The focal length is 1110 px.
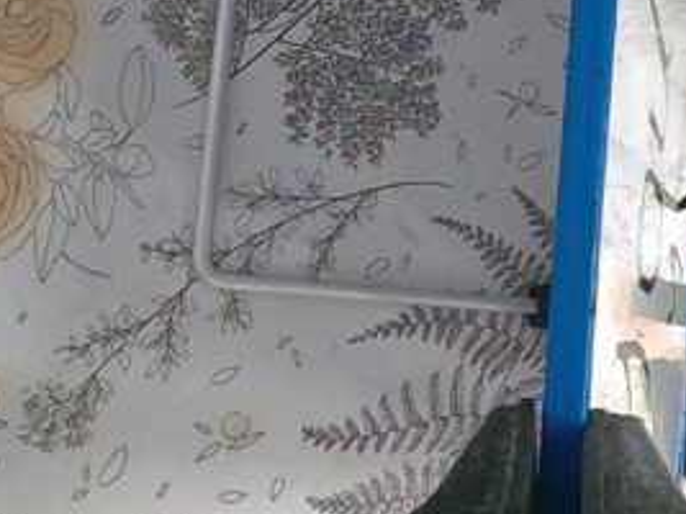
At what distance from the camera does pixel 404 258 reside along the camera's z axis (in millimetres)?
325

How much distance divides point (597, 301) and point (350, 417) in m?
0.196

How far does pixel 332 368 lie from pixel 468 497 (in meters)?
0.217

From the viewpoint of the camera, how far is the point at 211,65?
30.6 centimetres

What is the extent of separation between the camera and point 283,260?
314 millimetres

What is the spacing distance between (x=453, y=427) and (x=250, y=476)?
0.061 meters

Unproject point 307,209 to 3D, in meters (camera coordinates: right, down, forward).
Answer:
(-0.008, -0.013, 0.316)

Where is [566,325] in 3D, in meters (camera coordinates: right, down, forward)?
(0.026, 0.008, 0.127)

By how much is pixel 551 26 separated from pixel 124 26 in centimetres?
12.5

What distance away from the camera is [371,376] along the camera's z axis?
1.058 feet

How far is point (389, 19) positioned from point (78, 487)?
0.495 ft

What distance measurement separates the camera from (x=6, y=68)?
0.291 m

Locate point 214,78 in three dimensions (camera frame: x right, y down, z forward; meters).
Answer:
(-0.032, -0.047, 0.306)

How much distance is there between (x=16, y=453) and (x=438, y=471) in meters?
0.114

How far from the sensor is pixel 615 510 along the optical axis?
0.097 m

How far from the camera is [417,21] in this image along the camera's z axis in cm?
32.5

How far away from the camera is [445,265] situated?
329 mm

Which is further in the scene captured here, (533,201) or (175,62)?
(533,201)

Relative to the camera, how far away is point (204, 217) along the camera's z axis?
0.306 metres
